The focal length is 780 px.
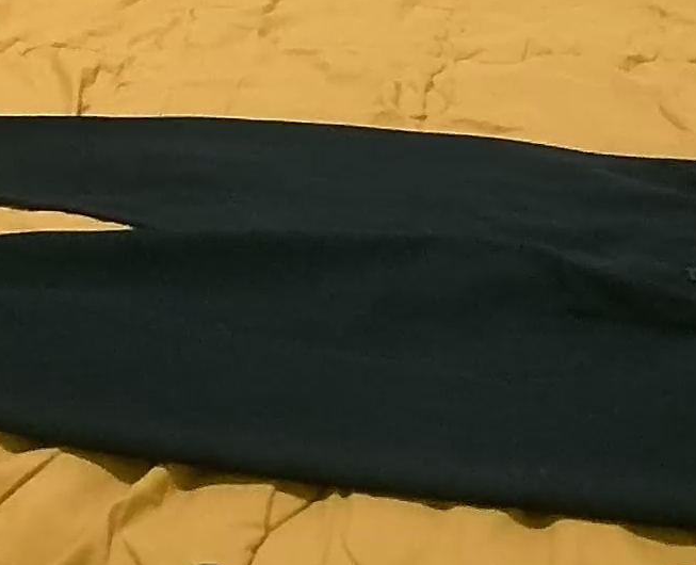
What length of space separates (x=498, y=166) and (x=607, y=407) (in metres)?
0.276

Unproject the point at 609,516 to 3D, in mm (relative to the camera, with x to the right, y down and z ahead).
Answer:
(98, 87, 282)

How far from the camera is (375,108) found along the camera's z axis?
68.6cm

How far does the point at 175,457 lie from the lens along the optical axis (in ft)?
1.055

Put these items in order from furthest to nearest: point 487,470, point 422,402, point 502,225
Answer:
point 502,225 → point 422,402 → point 487,470

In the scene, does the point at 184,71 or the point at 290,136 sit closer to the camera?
the point at 290,136

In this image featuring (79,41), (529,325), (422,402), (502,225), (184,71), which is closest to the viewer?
(422,402)

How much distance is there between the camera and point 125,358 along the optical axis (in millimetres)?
374

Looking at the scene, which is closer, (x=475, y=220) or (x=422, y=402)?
(x=422, y=402)

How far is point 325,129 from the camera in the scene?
2.112 feet

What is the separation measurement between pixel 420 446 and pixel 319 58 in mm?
562

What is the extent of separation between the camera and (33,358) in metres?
0.381

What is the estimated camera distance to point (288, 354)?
0.365m

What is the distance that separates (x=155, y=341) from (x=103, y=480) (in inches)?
3.25

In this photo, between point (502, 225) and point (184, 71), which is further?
point (184, 71)

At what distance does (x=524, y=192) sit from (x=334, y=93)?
9.87 inches

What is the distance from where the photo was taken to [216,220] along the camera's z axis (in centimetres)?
53.2

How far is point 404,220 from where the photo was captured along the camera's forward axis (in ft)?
1.704

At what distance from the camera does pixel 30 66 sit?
0.854 meters

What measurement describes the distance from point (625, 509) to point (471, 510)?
59mm

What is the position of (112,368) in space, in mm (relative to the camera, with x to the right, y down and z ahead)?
(-112, 38, 367)

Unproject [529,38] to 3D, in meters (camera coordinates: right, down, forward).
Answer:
(0.186, -0.263, 0.814)

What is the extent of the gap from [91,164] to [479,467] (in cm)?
45.4
